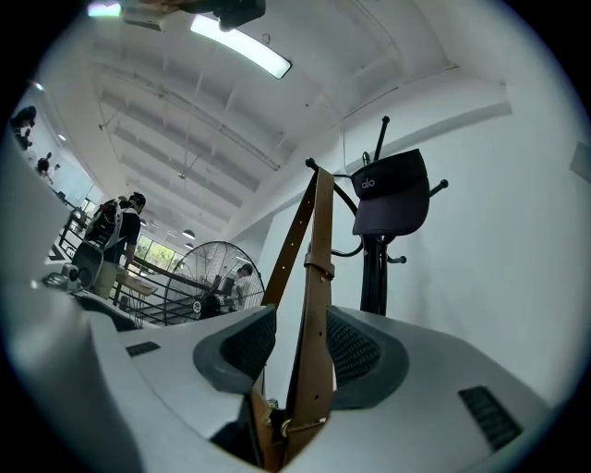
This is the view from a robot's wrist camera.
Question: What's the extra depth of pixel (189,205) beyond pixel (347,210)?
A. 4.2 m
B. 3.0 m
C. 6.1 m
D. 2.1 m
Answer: B.

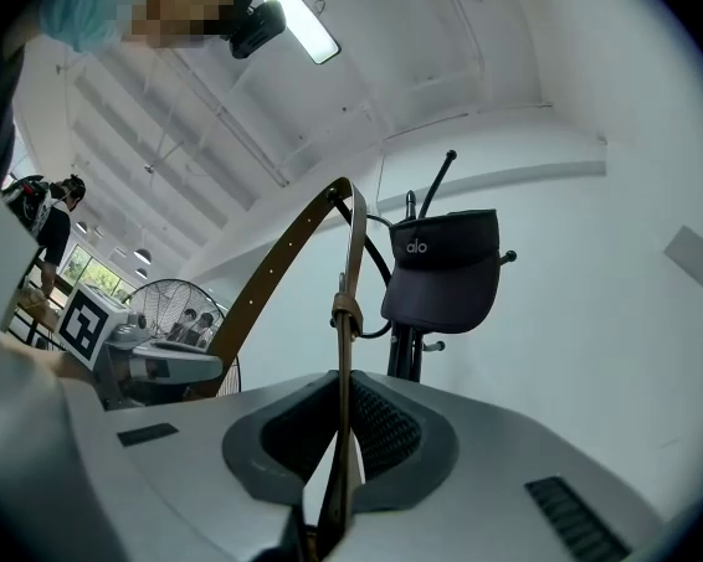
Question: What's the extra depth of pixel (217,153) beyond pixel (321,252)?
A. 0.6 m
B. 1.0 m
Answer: B.

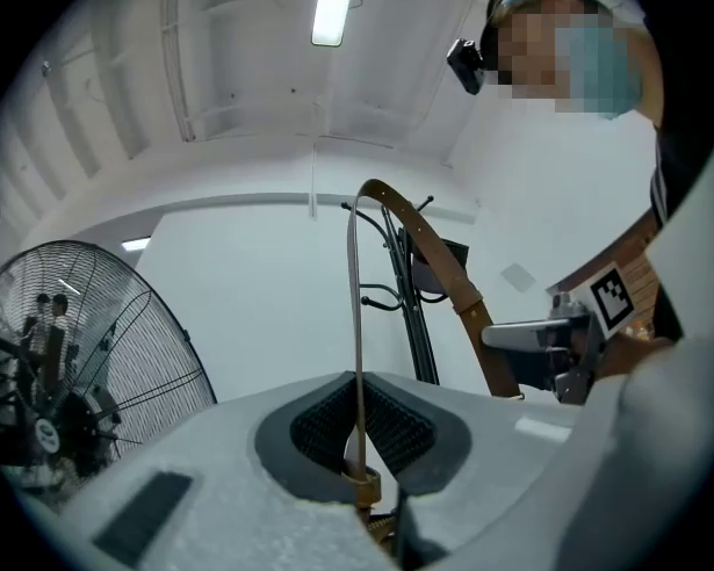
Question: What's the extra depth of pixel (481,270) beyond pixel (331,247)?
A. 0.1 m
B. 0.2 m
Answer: B.

